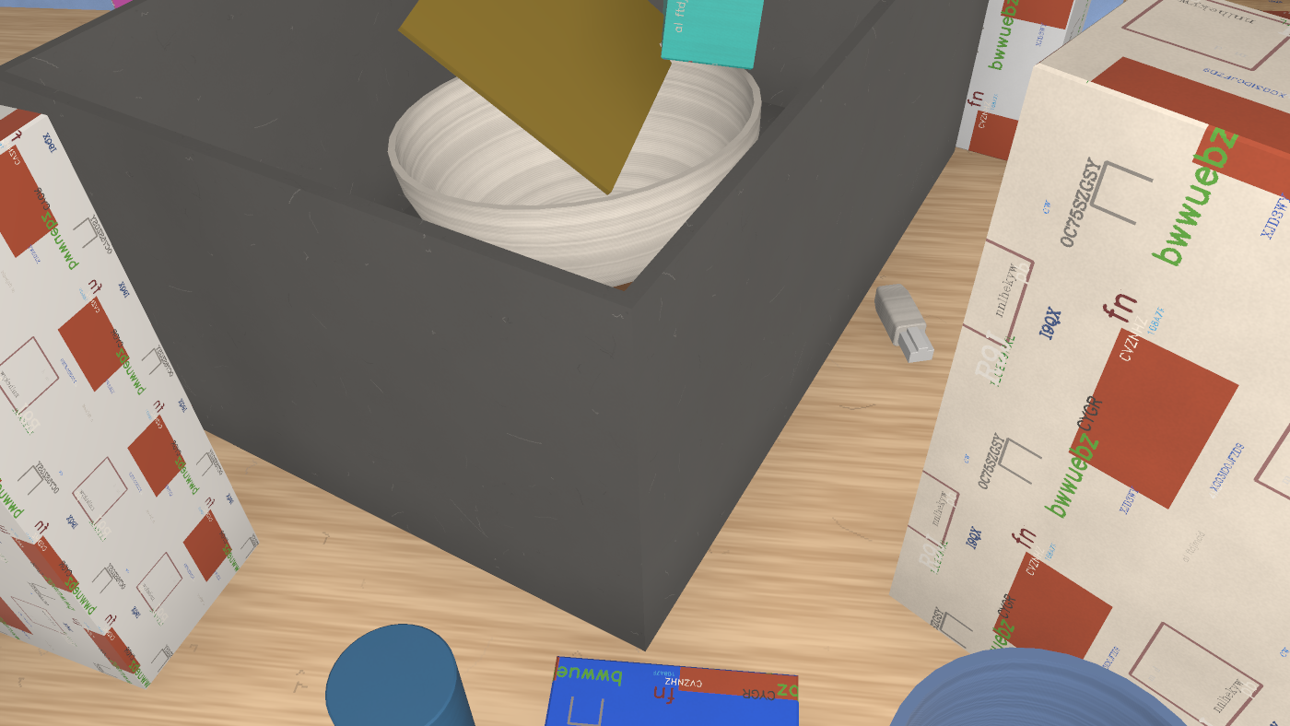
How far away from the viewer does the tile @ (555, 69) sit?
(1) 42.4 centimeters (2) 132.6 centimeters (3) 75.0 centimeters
1
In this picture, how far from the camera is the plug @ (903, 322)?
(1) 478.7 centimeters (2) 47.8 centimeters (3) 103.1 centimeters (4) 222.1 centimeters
2
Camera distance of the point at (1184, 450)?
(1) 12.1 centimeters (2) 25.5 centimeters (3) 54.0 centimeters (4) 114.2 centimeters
2
